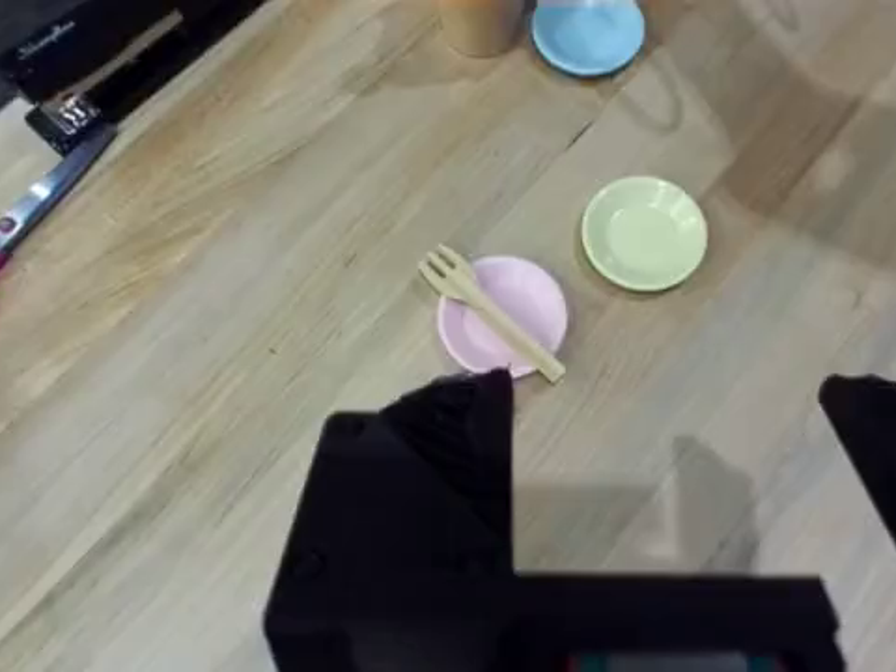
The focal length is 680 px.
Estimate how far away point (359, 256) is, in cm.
43.6
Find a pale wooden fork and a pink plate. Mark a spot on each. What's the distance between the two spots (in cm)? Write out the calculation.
Pale wooden fork: at (448, 271), depth ~ 41.8 cm
Pink plate: at (518, 282), depth ~ 42.5 cm
Offset in the image plane ~ 4.3 cm
Depth offset = 42.5 - 41.8 = 0.7 cm
Total distance = sqrt(offset in the image plane**2 + depth offset**2) = sqrt(4.3**2 + 0.7**2) = 4.4 cm
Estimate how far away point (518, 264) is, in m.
0.425
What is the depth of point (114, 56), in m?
0.438
